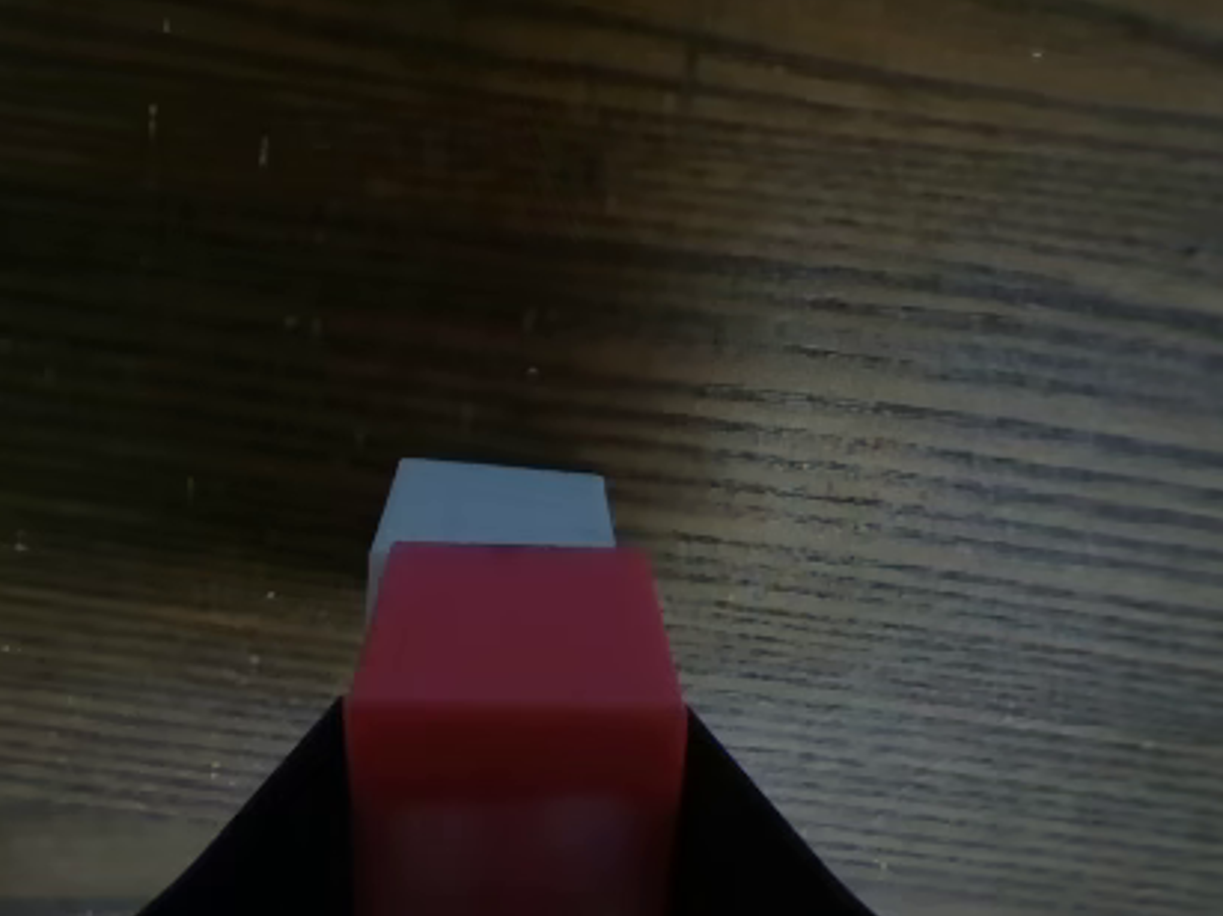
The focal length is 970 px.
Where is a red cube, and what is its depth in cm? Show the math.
Location: (510, 709)
Edge pixels: (346, 739), (685, 739)
Size in pixels = 685 - 346 = 339 px
Real size ≈ 2.6 cm
Depth = focal length × real size / size in pixels = 970 × 2.6 / 339 = 7.4 cm
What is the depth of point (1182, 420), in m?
0.118
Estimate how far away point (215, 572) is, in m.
0.127
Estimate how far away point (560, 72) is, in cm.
10.7
